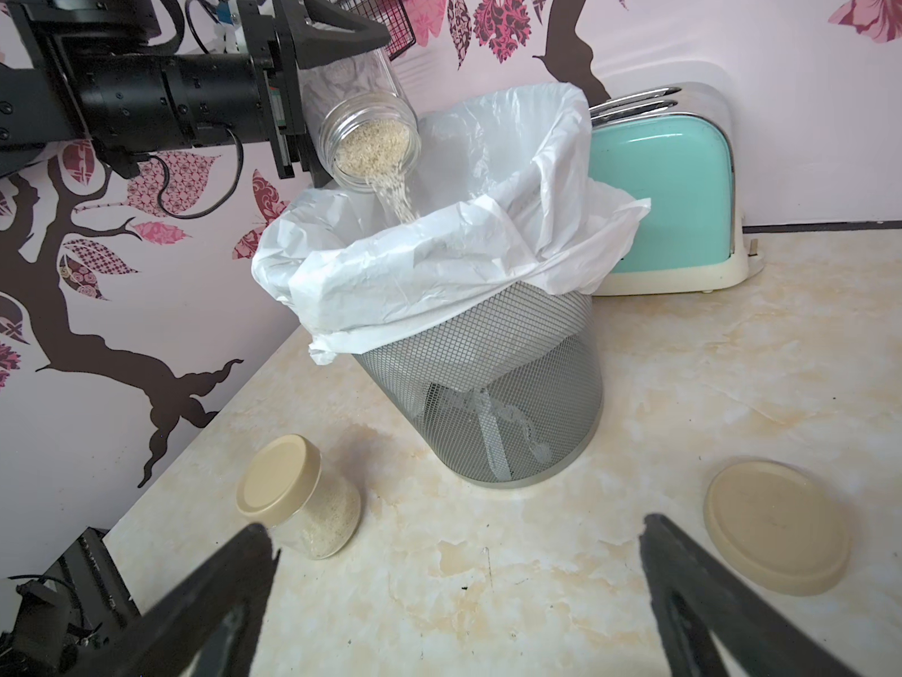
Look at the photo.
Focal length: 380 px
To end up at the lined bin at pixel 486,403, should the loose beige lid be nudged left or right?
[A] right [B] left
B
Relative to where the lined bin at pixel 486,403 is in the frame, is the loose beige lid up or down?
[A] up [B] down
B
